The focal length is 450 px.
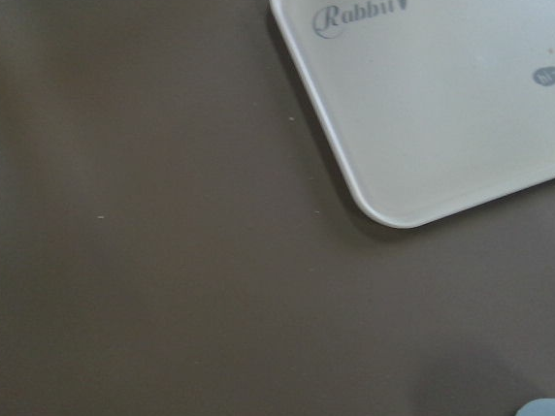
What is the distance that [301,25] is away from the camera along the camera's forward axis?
1.242 feet

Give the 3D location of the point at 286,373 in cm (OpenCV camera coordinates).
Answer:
(0.6, 11.7, 32.0)

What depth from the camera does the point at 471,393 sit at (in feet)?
1.09

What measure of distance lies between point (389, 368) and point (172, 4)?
33.8 cm

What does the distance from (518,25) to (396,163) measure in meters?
0.18

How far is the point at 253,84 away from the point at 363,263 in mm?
167

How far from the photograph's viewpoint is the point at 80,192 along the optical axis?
0.33 m

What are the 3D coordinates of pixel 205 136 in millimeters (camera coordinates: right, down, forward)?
(-57, -56, 353)

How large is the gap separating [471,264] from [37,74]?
14.63 inches

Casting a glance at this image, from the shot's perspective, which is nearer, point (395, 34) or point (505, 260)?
point (505, 260)

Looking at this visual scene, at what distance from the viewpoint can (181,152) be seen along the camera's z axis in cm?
34.8

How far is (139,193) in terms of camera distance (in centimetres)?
33.7

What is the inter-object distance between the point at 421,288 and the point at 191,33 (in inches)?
10.84

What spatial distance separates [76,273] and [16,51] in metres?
0.19

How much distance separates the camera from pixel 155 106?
1.165 feet

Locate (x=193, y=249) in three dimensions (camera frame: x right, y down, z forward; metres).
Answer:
(-0.062, 0.031, 0.331)

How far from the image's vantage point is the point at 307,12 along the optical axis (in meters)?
0.38

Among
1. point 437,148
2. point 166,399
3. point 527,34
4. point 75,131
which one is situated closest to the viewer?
point 166,399

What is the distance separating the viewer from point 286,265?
33.6cm

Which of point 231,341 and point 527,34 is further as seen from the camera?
point 527,34

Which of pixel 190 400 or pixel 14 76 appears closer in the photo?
pixel 190 400

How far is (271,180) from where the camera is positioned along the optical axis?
1.145 ft

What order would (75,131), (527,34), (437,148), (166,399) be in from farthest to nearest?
1. (527,34)
2. (437,148)
3. (75,131)
4. (166,399)
